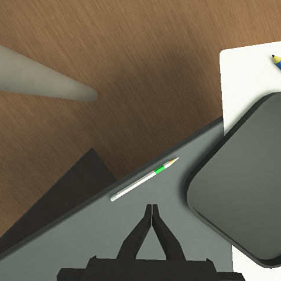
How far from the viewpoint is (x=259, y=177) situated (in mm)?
275

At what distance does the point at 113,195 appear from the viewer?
265 mm

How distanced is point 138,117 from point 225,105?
0.881 m

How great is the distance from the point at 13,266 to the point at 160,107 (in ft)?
3.282

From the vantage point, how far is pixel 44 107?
1065 millimetres

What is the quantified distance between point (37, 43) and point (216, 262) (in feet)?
4.354

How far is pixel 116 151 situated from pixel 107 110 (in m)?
0.293

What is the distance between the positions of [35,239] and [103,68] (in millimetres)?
986

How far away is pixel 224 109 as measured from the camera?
248 millimetres

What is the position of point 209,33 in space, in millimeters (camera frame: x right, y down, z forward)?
(463, -722, 1014)

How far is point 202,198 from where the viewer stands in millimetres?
277

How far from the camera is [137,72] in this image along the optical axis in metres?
1.045

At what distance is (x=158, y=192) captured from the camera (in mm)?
274

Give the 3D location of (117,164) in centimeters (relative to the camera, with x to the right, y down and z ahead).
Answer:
(-16.5, 17.6, 117.1)

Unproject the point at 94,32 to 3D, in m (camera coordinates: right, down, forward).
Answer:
(-0.282, -0.668, 0.987)

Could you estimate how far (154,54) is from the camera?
1.027 meters

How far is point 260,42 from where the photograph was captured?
104.1cm
